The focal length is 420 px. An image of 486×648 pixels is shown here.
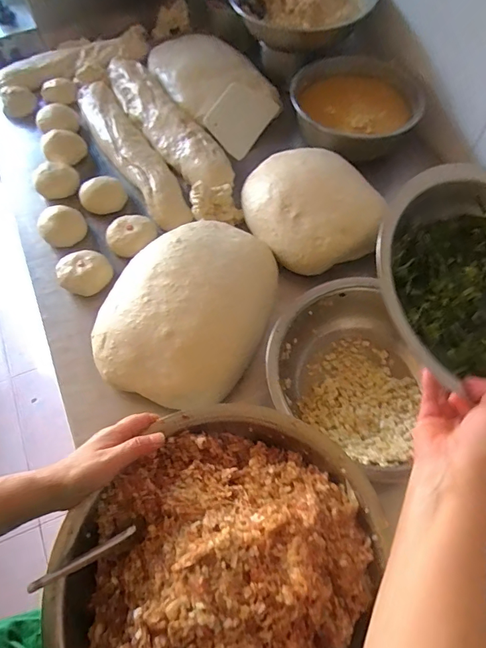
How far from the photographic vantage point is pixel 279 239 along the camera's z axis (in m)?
0.67

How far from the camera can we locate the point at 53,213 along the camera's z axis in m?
0.72

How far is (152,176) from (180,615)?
0.68 m

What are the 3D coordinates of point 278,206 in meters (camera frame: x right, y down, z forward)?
(0.057, -0.188, 0.675)

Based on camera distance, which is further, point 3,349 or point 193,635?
point 3,349

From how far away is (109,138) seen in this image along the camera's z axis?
0.85 m

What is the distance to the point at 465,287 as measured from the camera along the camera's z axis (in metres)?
0.45

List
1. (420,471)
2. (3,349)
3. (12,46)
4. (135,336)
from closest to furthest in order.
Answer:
1. (420,471)
2. (135,336)
3. (12,46)
4. (3,349)

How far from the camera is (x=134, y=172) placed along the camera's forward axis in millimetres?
791

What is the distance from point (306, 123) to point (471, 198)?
418 millimetres

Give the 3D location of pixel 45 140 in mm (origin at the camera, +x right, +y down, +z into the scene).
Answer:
(-392, -365, 843)

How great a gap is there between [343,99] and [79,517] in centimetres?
84.3

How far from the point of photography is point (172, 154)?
2.673 ft

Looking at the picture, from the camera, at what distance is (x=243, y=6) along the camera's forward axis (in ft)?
2.94

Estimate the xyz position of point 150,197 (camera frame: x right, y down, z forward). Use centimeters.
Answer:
(-16.7, -22.9, 76.6)

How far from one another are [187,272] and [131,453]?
259 millimetres

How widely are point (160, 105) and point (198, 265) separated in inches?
18.06

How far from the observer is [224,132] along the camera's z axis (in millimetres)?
894

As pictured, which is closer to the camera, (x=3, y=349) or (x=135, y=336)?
(x=135, y=336)

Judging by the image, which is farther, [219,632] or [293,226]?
[293,226]

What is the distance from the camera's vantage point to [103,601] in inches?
16.70

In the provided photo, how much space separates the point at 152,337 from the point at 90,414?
0.499ft

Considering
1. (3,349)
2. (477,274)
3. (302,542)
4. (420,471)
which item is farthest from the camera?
(3,349)
